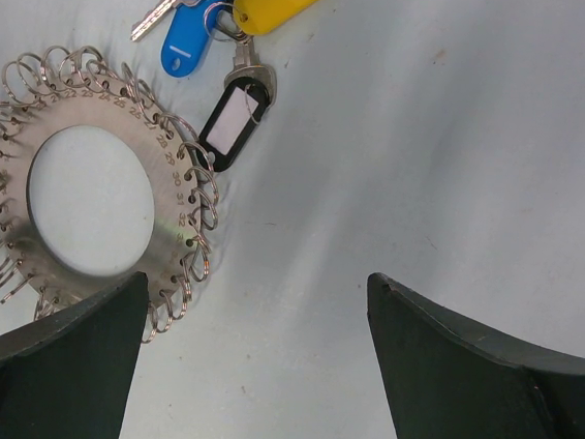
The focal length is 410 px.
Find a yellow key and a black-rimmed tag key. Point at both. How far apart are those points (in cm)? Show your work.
Yellow key: pixel (262, 5), depth ≈ 17.4 cm
Black-rimmed tag key: pixel (250, 85), depth ≈ 18.3 cm
Offset across the image ≈ 3.2 cm
Depth offset = 18.3 - 17.4 = 0.9 cm
Distance = √(offset across the image² + depth offset²) = √(3.2² + 0.9²) = 3.3 cm
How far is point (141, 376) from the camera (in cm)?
23.9
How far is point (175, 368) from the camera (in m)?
0.231
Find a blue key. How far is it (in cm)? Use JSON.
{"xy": [186, 44], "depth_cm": 18.9}
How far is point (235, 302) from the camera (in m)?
0.212
